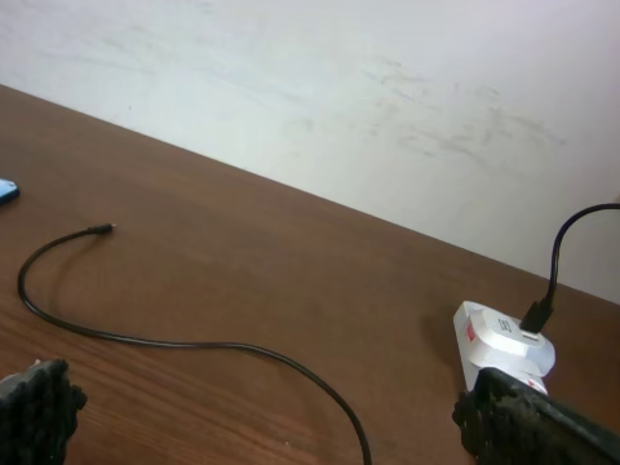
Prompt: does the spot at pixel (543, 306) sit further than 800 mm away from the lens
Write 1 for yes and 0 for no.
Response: 0

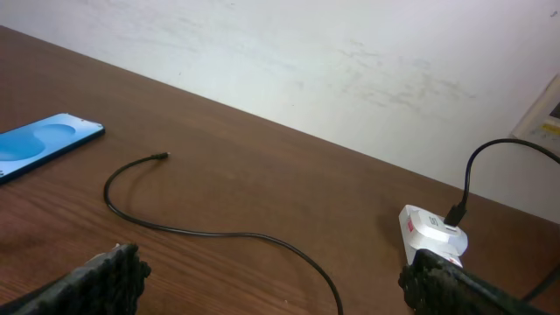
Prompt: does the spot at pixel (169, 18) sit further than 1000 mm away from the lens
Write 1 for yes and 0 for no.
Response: 0

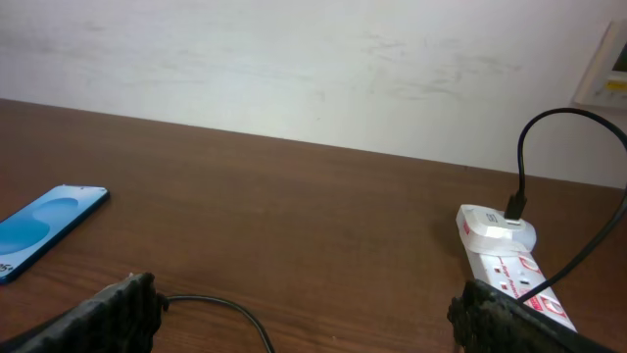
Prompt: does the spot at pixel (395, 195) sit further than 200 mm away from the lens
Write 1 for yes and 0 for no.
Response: 1

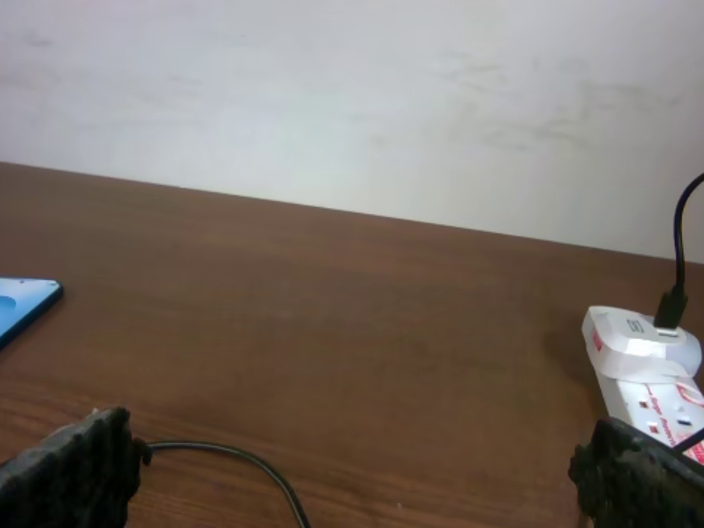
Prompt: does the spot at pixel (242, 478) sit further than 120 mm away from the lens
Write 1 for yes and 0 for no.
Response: 1

